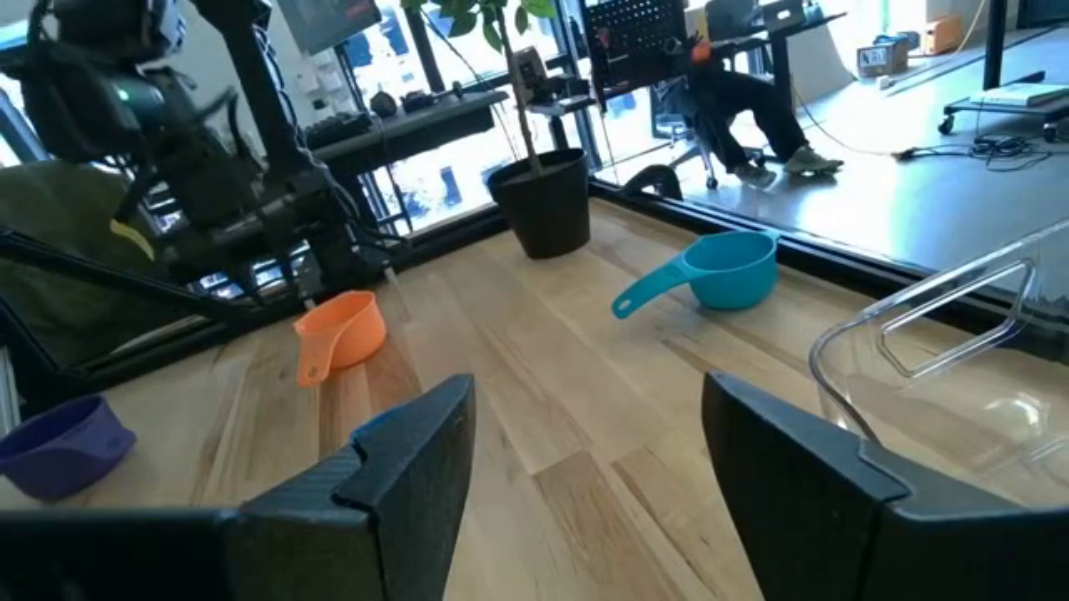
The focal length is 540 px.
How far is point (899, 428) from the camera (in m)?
0.283
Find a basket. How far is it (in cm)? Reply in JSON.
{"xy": [951, 358], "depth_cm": 31.4}
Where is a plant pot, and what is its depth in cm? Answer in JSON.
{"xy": [548, 201], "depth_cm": 59.4}
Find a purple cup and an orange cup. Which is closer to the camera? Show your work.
Purple cup: at (65, 441), depth ≈ 44.0 cm
Orange cup: at (341, 331), depth ≈ 50.3 cm
Depths: 44.0 < 50.3
Closer: purple cup
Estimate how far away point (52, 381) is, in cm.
63.3
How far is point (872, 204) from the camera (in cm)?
235.8
